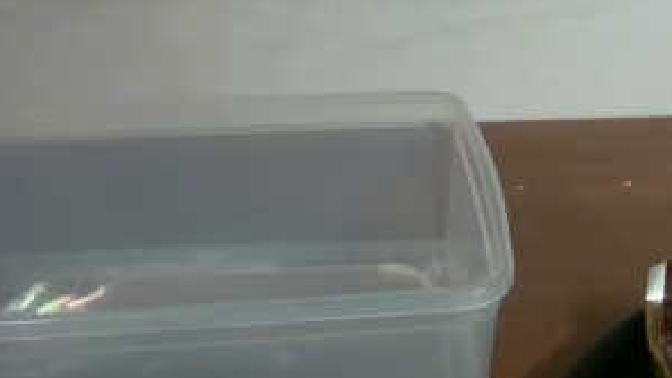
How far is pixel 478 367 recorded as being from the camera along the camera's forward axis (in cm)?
25.8

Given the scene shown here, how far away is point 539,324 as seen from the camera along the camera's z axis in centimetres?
37.9

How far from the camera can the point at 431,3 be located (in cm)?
57.8

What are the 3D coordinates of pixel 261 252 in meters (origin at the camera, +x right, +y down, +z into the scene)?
(-0.041, 0.038, 0.446)

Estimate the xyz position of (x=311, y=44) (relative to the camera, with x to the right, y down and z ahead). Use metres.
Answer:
(-0.016, -0.114, 0.600)

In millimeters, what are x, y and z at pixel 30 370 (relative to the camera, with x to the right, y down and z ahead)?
(-98, 60, 260)

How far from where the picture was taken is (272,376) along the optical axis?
0.257 metres

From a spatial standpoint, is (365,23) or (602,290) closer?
(602,290)

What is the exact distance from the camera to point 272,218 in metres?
0.436

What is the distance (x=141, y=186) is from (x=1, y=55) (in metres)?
0.264

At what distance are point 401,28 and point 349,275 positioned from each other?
243 mm

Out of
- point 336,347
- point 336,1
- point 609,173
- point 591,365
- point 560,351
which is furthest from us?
point 336,1

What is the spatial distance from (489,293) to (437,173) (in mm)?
175

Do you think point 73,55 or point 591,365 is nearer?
point 591,365

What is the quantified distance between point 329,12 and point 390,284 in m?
0.259

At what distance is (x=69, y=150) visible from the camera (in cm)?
42.1

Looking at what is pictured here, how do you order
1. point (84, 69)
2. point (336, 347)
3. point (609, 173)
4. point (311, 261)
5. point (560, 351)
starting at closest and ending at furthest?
point (336, 347) → point (560, 351) → point (311, 261) → point (609, 173) → point (84, 69)

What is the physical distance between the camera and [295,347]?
0.810ft

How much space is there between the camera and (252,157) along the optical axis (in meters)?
0.415

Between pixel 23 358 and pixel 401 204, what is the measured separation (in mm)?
222

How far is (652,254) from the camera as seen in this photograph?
0.427 m

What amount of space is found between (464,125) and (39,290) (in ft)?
0.851

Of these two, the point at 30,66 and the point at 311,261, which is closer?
the point at 311,261
